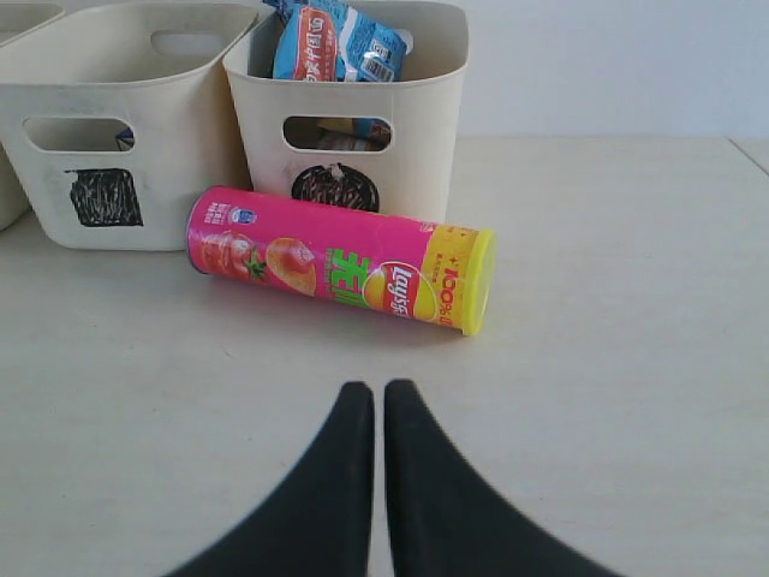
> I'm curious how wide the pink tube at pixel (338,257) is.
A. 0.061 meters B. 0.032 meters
A. 0.061 meters
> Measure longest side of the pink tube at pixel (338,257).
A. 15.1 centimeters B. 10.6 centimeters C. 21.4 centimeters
C. 21.4 centimeters
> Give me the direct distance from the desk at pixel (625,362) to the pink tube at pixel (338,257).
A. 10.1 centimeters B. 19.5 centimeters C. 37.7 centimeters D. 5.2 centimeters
B. 19.5 centimeters
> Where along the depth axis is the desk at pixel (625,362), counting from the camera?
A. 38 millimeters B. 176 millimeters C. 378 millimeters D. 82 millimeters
C. 378 millimeters
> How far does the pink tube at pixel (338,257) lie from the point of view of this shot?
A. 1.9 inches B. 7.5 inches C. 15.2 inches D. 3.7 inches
C. 15.2 inches
